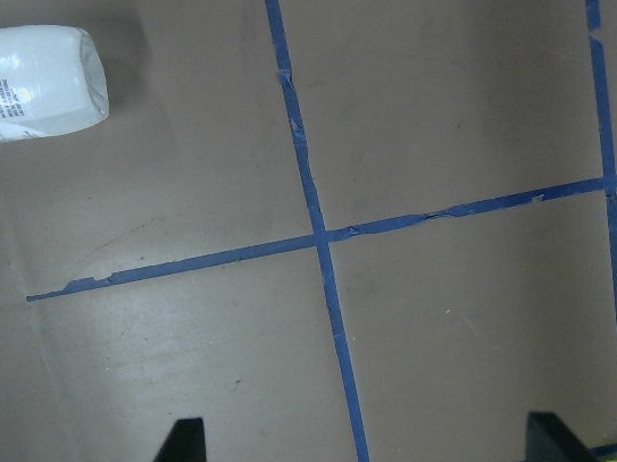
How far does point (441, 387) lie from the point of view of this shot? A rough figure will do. 18 inches
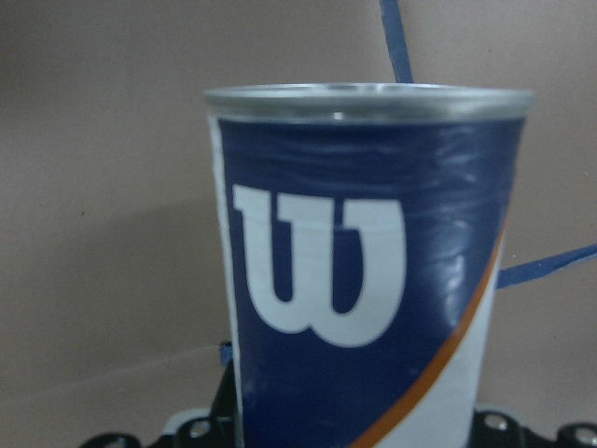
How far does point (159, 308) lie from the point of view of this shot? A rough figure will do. 8 inches
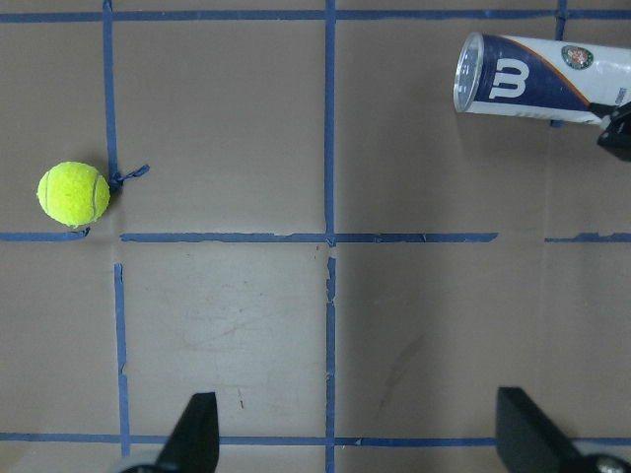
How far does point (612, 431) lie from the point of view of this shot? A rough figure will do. 21 inches
